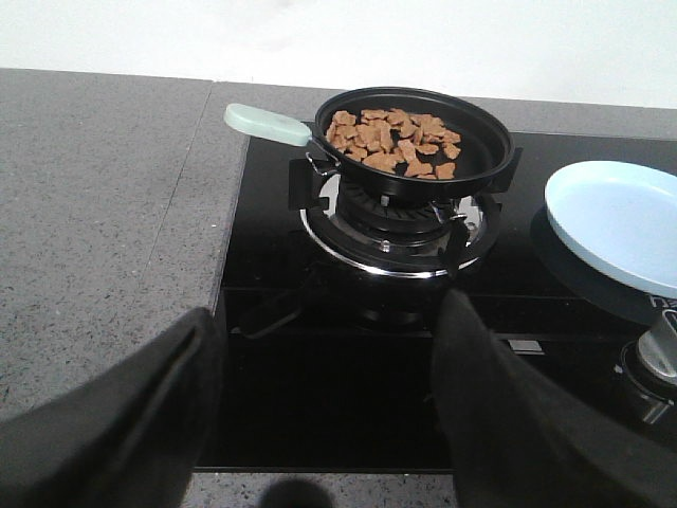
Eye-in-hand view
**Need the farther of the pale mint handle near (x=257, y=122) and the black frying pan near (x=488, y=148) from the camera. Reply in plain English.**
Comparing the black frying pan near (x=488, y=148) and the pale mint handle near (x=257, y=122), the more distant object is the black frying pan.

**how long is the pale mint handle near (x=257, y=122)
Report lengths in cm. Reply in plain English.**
End to end, the pale mint handle near (x=257, y=122) spans about 6.3 cm.

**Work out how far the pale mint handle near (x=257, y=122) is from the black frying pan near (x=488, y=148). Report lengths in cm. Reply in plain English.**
The straight-line distance between the pale mint handle near (x=257, y=122) and the black frying pan near (x=488, y=148) is 20.9 cm.

